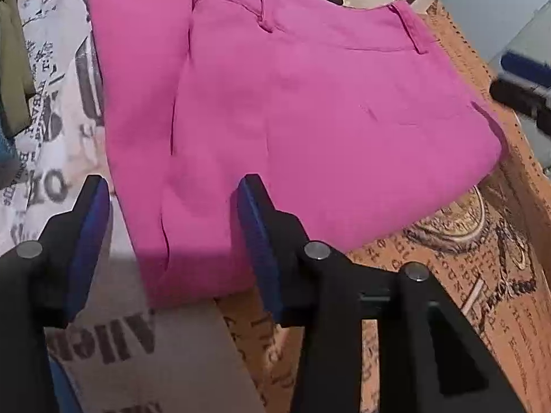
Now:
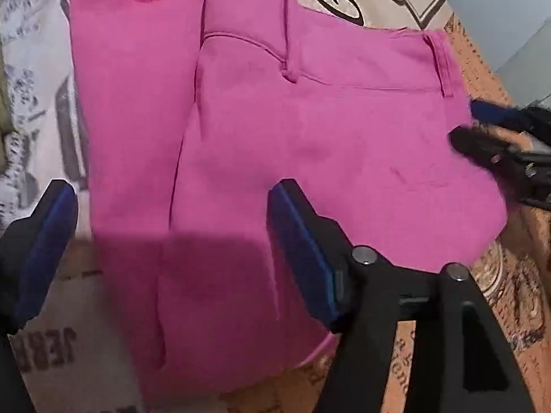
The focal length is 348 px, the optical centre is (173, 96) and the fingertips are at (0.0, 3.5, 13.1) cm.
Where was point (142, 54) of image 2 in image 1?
[147, 20]
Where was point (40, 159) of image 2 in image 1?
[60, 113]
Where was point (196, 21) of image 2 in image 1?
out of view
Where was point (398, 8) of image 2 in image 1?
out of view
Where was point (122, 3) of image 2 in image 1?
out of view
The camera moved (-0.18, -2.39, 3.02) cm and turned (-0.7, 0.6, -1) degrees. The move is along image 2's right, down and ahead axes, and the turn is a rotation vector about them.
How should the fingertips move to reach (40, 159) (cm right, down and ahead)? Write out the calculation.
Same point in image 1: (60, 113)
Lens distortion: too large to triangulate
Depth by eye ≈ 12.0 cm
Right of the camera ≈ -4.9 cm
Down from the camera ≈ 2.3 cm
Offset = (right, down, depth) - fingertips = (-4.9, 2.3, 12.0) - (0.0, 3.5, 13.1) = (-4.9, -1.2, -1.1) cm
Would the fingertips close on that exact spot? maybe
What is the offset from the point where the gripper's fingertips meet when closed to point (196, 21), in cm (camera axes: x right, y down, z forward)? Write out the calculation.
Same point in image 1: out of view, so can't triangulate
Depth by eye ≈ 14.1 cm
Right of the camera = (x - centre x) × depth / focal length = (196 - 173) × 14.1 / 348 = 0.9 cm
Down from the camera = (y - centre y) × depth / focal length = (21 - 96) × 14.1 / 348 = -3.0 cm
Offset = (right, down, depth) - fingertips = (0.9, -3.0, 14.1) - (0.0, 3.5, 13.1) = (0.9, -6.5, 1.0) cm
Would the fingertips close on that exact spot? no
